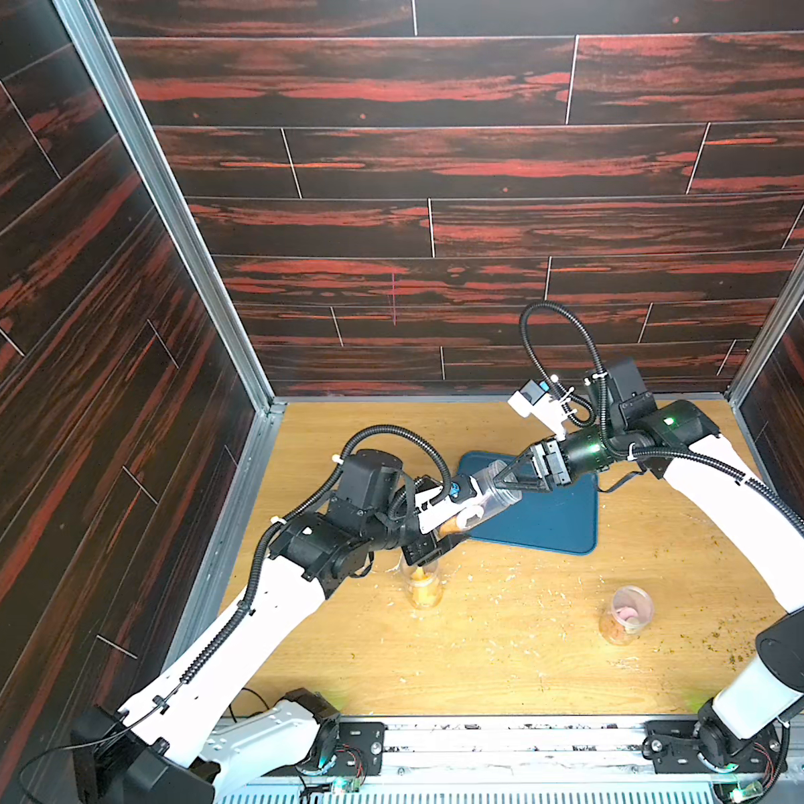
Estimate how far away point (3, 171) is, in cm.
57.9
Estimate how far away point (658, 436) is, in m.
0.527
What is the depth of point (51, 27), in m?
0.671
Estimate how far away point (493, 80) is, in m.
0.729
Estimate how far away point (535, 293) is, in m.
1.009
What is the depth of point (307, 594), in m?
0.485
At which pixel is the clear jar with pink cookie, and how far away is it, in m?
(630, 615), 0.837 m
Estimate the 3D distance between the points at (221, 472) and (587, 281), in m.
0.870
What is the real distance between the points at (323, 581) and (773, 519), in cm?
44.7
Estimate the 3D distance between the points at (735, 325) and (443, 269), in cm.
66.0
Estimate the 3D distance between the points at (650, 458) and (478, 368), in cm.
67.1
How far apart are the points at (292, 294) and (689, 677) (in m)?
1.033
